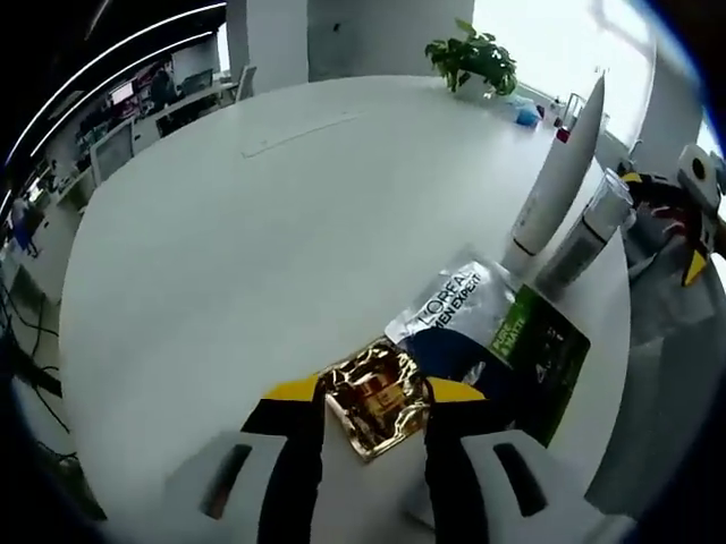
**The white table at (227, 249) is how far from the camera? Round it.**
20 centimeters.

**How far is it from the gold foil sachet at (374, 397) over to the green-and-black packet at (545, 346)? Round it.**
14 centimeters.

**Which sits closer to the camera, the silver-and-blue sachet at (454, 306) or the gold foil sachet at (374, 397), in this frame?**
The gold foil sachet.

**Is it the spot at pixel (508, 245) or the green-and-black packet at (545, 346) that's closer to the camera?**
The green-and-black packet at (545, 346).

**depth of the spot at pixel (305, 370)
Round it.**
14 centimeters.

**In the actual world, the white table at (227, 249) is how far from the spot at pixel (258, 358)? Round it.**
11 centimeters.

